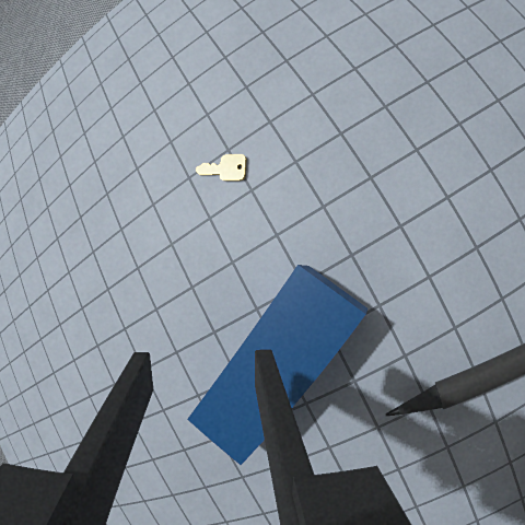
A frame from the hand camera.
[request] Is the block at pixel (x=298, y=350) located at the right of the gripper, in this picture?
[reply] yes
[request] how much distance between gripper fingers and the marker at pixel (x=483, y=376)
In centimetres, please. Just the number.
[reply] 15.9
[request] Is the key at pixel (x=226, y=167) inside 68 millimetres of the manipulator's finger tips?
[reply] no
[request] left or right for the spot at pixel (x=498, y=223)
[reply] right
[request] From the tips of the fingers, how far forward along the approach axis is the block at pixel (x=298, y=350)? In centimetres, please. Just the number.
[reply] 5.6
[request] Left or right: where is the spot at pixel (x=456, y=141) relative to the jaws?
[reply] right
